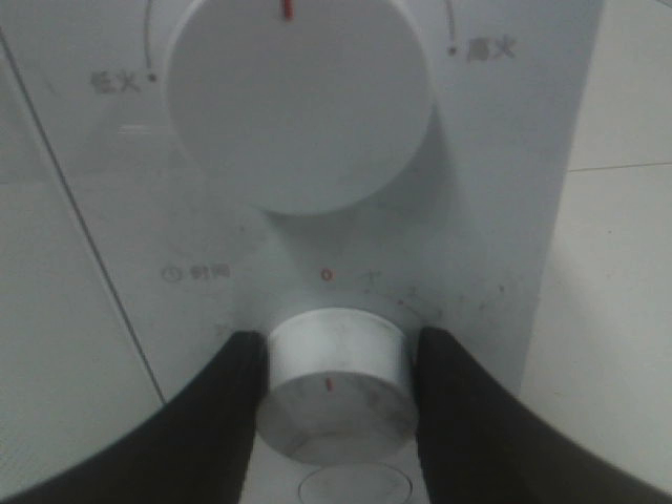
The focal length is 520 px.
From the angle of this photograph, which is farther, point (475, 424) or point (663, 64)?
point (663, 64)

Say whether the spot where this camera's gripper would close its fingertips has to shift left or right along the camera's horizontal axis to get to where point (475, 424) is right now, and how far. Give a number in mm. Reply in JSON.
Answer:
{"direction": "right", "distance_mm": 21}

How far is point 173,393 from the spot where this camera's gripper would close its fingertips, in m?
0.045

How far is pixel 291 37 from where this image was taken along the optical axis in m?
0.067

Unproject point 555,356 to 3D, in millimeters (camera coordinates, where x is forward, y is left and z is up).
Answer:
(259, -108, -61)

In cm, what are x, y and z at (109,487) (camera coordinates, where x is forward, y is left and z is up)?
(6.2, 2.6, -3.0)

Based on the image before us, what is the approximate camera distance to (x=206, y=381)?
9.1cm

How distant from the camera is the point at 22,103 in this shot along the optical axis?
0.290 ft

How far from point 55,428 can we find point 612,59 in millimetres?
613

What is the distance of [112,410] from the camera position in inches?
5.46

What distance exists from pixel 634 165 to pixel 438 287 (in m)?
0.352

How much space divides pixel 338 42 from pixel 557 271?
278 millimetres

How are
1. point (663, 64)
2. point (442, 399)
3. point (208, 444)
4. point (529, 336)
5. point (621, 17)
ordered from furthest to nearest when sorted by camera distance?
point (621, 17) → point (663, 64) → point (529, 336) → point (442, 399) → point (208, 444)

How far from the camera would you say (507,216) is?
0.103 meters

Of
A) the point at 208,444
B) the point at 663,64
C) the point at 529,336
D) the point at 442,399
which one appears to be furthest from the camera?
the point at 663,64

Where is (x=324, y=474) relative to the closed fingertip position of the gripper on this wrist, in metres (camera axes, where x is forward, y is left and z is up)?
(0.036, 0.003, -0.040)

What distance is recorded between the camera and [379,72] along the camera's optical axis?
0.070m

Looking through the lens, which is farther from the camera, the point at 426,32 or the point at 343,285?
the point at 343,285

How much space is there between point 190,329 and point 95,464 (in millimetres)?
53

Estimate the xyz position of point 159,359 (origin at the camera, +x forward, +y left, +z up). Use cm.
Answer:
(12.7, 4.3, -3.1)

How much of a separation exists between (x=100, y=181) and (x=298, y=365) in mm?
52

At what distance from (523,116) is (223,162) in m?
0.051

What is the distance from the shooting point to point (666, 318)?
10.77 inches

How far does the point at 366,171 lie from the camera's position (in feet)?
0.255

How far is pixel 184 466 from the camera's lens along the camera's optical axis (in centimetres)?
6.7

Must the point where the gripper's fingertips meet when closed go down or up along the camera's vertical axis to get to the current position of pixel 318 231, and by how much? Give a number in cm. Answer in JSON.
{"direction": "up", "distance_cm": 3.1}
